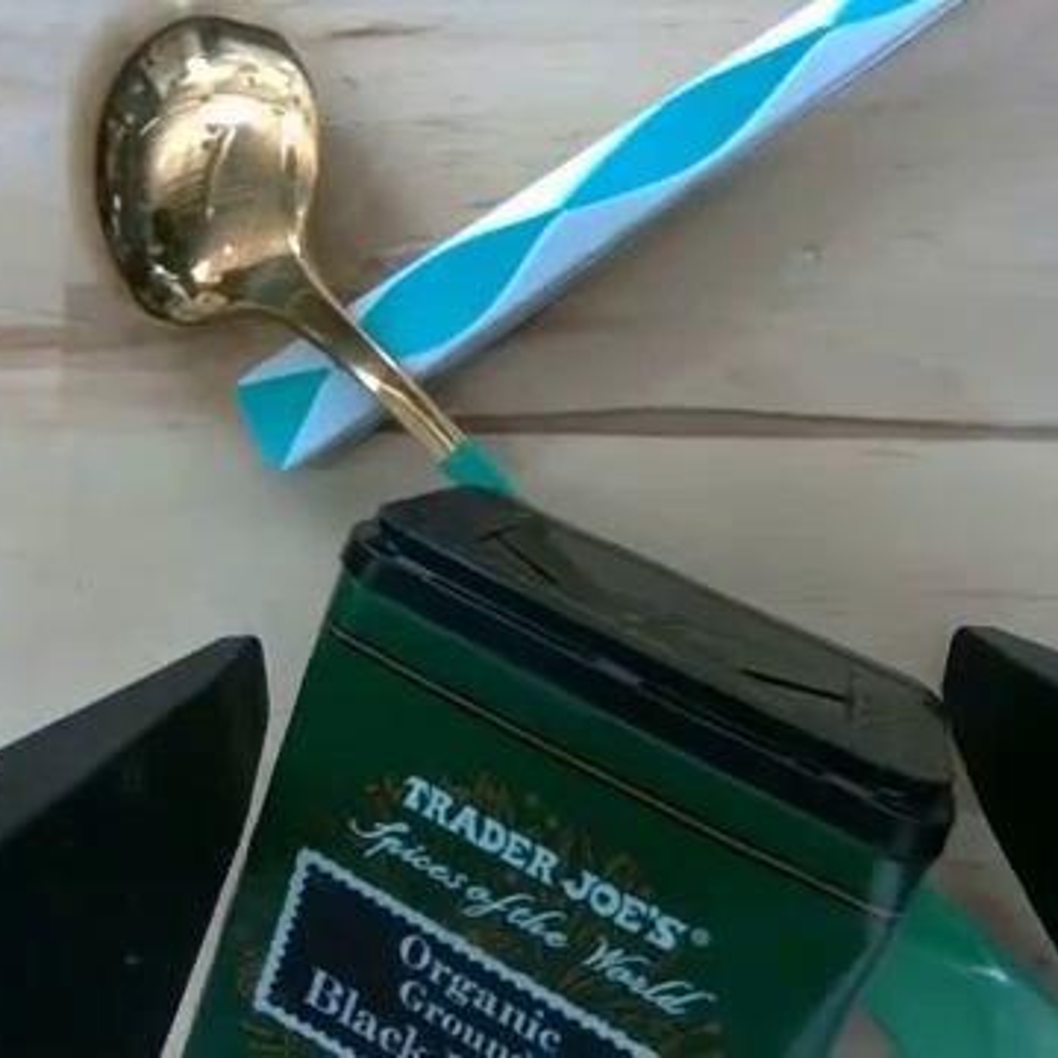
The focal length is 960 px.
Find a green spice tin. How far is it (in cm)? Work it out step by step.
Location: (589, 809)
Edge pixels: (284, 745), (890, 936)
Apparent span = √((890 - 284)² + (936 - 745)²) = 635 px
Actual span ≈ 5.5 cm
Depth = focal length · actual span / apparent span = 960 · 5.5 / 635 = 8.3 cm
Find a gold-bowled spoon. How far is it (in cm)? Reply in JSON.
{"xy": [207, 163], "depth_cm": 12.7}
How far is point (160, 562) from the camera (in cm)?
14.2
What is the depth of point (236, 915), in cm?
9.4
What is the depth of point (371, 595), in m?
0.085
